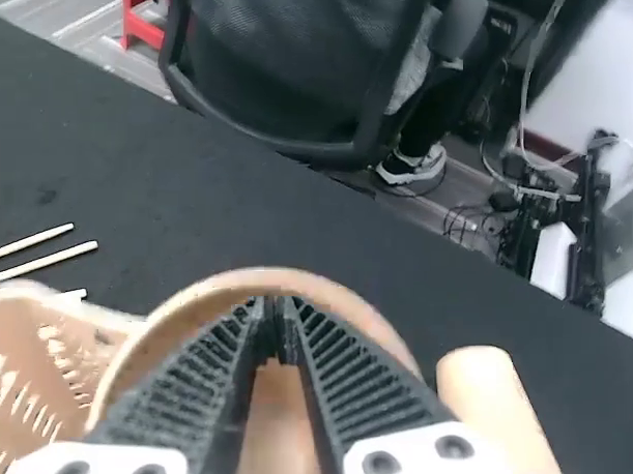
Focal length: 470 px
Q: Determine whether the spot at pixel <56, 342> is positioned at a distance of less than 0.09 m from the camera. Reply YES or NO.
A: NO
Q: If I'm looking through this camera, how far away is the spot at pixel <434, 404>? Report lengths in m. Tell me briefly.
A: I'd estimate 0.091 m.
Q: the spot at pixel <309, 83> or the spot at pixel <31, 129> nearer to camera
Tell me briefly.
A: Looks like the spot at pixel <31, 129>.
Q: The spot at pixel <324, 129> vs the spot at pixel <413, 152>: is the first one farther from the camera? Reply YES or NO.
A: NO
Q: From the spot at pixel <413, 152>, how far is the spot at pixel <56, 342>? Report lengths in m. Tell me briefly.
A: Around 1.254 m.
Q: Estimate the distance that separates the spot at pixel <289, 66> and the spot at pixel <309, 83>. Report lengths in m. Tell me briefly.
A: The distance is about 0.043 m.
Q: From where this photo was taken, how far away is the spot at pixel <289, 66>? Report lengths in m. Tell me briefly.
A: Depth: 0.793 m.
